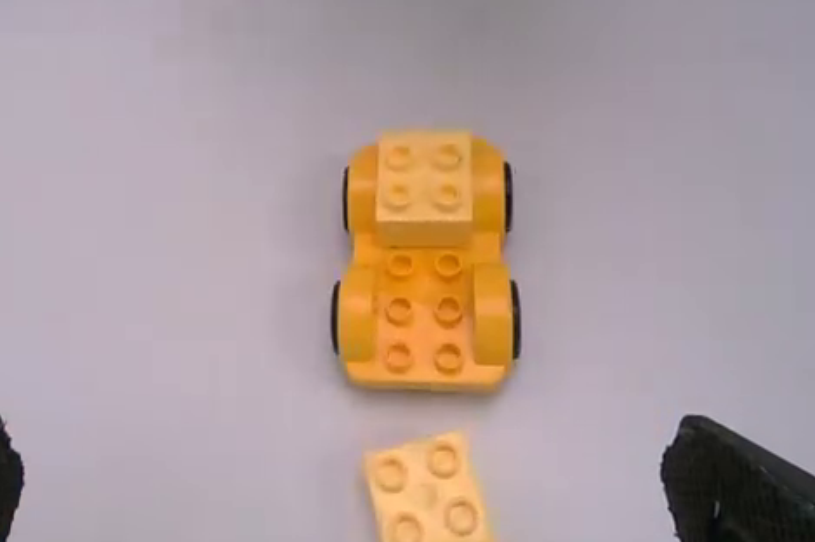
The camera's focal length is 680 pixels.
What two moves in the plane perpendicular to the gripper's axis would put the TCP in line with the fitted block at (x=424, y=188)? Go 30 mm to the right and 22 mm down.
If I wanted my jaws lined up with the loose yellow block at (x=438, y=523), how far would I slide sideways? Just about 29 mm to the right.
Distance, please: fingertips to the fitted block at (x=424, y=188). That's about 143 mm.
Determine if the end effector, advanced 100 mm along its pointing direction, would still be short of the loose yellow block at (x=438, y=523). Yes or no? No.
